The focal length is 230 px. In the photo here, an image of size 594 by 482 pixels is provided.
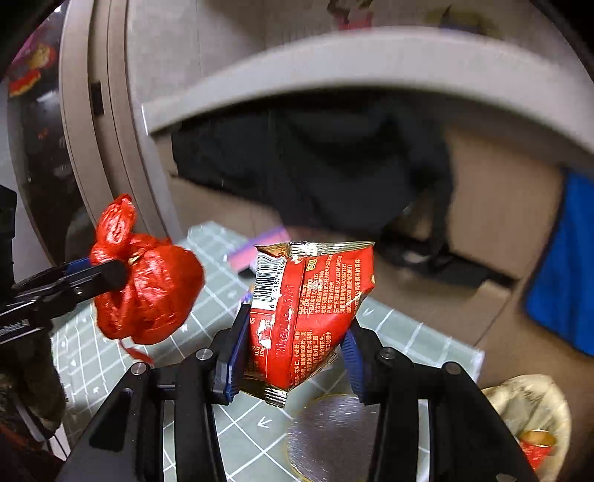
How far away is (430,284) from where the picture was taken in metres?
0.249

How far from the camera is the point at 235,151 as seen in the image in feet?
1.140

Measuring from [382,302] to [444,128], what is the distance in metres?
0.250

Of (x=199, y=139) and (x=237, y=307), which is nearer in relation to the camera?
(x=237, y=307)

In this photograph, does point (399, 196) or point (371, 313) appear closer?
point (399, 196)

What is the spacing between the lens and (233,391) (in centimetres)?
6.9

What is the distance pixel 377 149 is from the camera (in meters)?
0.205

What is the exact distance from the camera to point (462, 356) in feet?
0.705

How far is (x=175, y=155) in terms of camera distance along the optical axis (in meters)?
0.541

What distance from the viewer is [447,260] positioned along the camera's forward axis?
20.9 cm

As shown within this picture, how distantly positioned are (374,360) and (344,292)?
0.110ft

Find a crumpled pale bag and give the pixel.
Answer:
[531,411]

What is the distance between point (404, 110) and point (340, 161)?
10.0 centimetres

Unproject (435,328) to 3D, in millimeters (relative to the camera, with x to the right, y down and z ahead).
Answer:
(198, 111, 266)

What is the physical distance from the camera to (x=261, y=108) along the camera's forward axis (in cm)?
27.7

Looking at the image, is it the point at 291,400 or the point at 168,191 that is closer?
the point at 291,400

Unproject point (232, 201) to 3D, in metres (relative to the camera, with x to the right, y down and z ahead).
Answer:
(-0.135, -0.105, 0.467)

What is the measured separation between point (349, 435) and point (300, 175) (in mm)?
314

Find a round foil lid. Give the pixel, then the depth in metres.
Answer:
(330, 433), 0.177 metres

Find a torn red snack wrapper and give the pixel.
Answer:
(312, 304)
